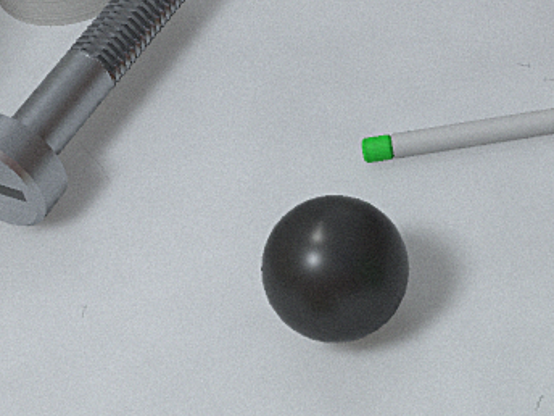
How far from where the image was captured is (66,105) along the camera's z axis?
0.650 metres

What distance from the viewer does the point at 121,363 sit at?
0.602 m

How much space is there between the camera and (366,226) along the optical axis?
0.568 metres

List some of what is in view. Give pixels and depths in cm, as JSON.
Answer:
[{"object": "ball", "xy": [335, 268], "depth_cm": 56.1}]

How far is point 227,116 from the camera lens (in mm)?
669

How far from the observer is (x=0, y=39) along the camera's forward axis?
0.722 metres
